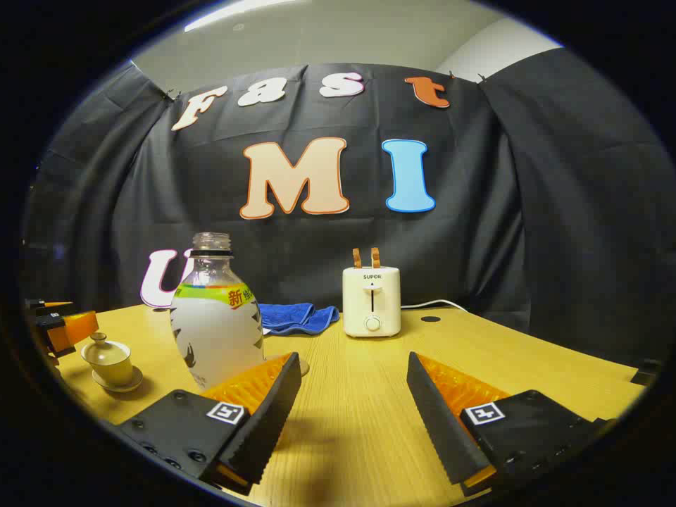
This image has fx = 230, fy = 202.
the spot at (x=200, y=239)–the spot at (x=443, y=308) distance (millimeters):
793
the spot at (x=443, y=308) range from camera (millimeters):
727
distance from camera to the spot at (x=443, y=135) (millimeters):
730
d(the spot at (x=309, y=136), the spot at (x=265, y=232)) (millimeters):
440
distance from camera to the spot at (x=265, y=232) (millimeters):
779
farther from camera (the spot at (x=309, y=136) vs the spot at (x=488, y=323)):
spot at (x=309, y=136)
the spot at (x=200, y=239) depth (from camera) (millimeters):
134
